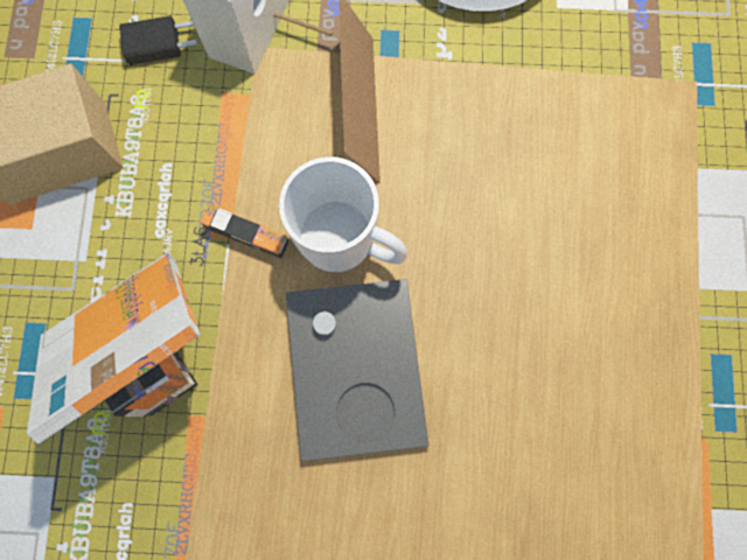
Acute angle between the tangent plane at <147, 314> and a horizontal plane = 49°
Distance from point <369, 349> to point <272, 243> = 12 centimetres
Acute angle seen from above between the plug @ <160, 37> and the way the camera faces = 80°
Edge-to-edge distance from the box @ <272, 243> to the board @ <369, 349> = 3 centimetres
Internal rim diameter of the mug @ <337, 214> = 7 centimetres
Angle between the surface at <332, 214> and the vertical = 90°
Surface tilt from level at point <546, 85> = 0°
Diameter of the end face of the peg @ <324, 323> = 2 centimetres
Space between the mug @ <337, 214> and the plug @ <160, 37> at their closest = 18 centimetres
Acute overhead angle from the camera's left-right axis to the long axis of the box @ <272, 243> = 22°
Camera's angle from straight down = 12°
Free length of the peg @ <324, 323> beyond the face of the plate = 1 centimetre
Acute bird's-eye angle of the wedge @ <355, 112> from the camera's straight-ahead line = 2°
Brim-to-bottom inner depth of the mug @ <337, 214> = 8 centimetres
